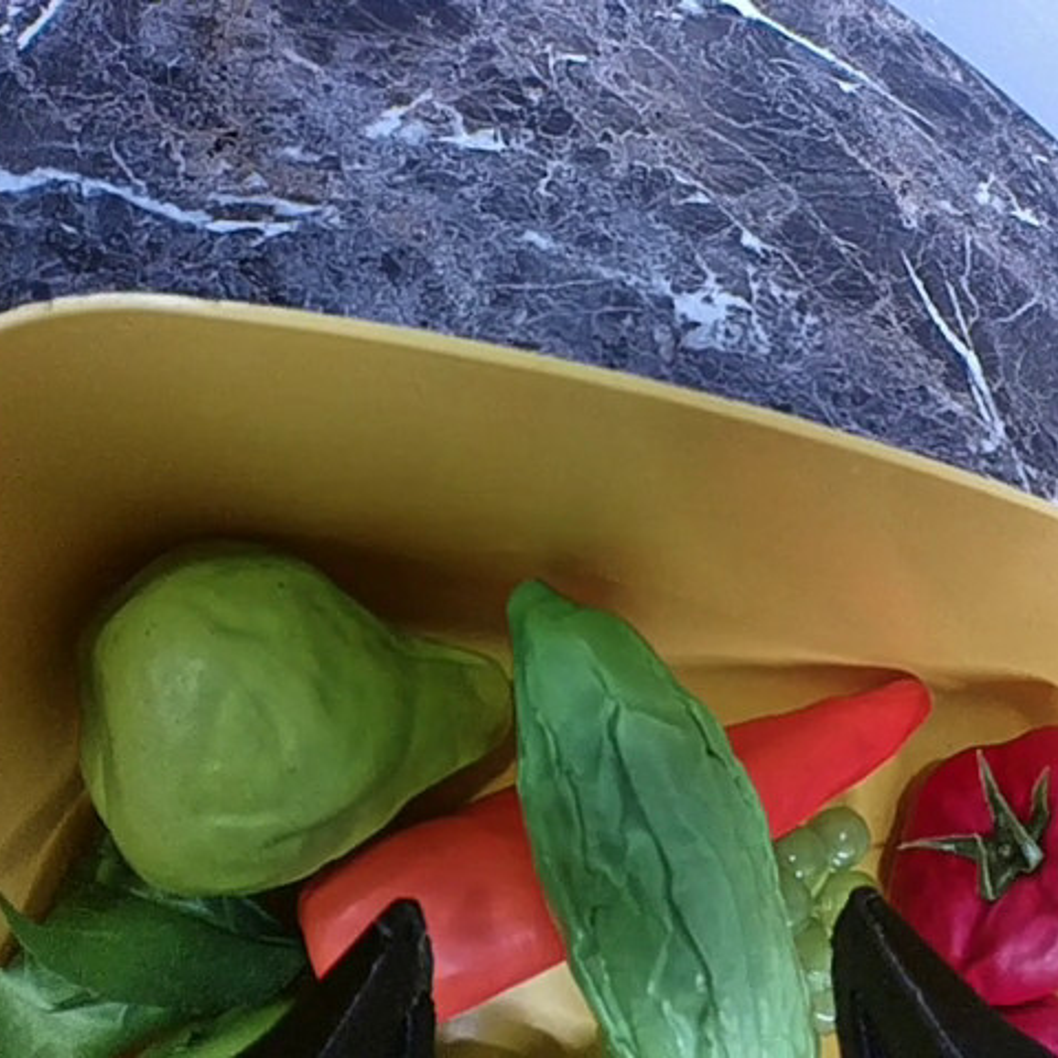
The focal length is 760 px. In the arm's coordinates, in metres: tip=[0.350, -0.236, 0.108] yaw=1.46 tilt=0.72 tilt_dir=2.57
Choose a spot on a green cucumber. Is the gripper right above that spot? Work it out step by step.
Green cucumber: at (649, 838)
Spot straight below the gripper: (595, 901)
Gap right in the picture: about 0.008 m
Gap up in the picture: about 0.010 m
Picture right, in the arm's axes = (cos(yaw), sin(yaw)) = (cos(1.46), sin(1.46)) = (0.111, 0.994)
Picture up, in the arm's axes = (-sin(yaw), cos(yaw)) = (-0.994, 0.111)
Move = gap right * picture right + gap up * picture up = 0.008 * (0.111, 0.994) + 0.010 * (-0.994, 0.111) = (-0.009, 0.009) m
Target = tip + move = (0.350, -0.236) + (-0.009, 0.009) = (0.341, -0.227) m
Length of the move = sqrt((-0.009)^2 + 0.009^2) = 0.013 m
Lined up (within 0.02 m)? 0.013 < 0.02, so yes
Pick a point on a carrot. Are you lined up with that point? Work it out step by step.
Carrot: at (814, 750)
Spot straight below the gripper: (595, 901)
Gap right in the picture: about 0.072 m
Gap up in the picture: about 0.017 m
Picture right, in the arm's axes = (cos(yaw), sin(yaw)) = (cos(1.46), sin(1.46)) = (0.111, 0.994)
Picture up, in the arm's axes = (-sin(yaw), cos(yaw)) = (-0.994, 0.111)
Move = gap right * picture right + gap up * picture up = 0.072 * (0.111, 0.994) + 0.017 * (-0.994, 0.111) = (-0.009, 0.073) m
Target = tip + move = (0.350, -0.236) + (-0.009, 0.073) = (0.341, -0.163) m
Length of the move = sqrt((-0.009)^2 + 0.073^2) = 0.074 m
Lined up (within 0.02 m)? 0.074 >= 0.02, so no
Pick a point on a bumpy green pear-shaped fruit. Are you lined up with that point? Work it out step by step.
Bumpy green pear-shaped fruit: at (252, 717)
Spot straight below the gripper: (595, 901)
Gap right in the picture: about -0.052 m
Gap up in the picture: about 0.028 m
Picture right, in the arm's axes = (cos(yaw), sin(yaw)) = (cos(1.46), sin(1.46)) = (0.111, 0.994)
Picture up, in the arm's axes = (-sin(yaw), cos(yaw)) = (-0.994, 0.111)
Move = gap right * picture right + gap up * picture up = -0.052 * (0.111, 0.994) + 0.028 * (-0.994, 0.111) = (-0.034, -0.049) m
Target = tip + move = (0.350, -0.236) + (-0.034, -0.049) = (0.316, -0.285) m
Length of the move = sqrt((-0.034)^2 + (-0.049)^2) = 0.060 m
Lined up (within 0.02 m)? 0.060 >= 0.02, so no
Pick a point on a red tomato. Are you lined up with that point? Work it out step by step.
Red tomato: at (1023, 849)
Spot straight below the gripper: (595, 901)
Gap right in the picture: about 0.110 m
Gap up in the picture: about -0.011 m, ignoring height (the point only appears above the landing spot because of the viewpoint)
Picture right, in the arm's axes = (cos(yaw), sin(yaw)) = (cos(1.46), sin(1.46)) = (0.111, 0.994)
Picture up, in the arm's axes = (-sin(yaw), cos(yaw)) = (-0.994, 0.111)
Move = gap right * picture right + gap up * picture up = 0.110 * (0.111, 0.994) + (-0.011) * (-0.994, 0.111) = (0.023, 0.108) m
Target = tip + move = (0.350, -0.236) + (0.023, 0.108) = (0.373, -0.128) m
Length of the move = sqrt(0.023^2 + 0.108^2) = 0.110 m
Lined up (within 0.02 m)? 0.110 >= 0.02, so no
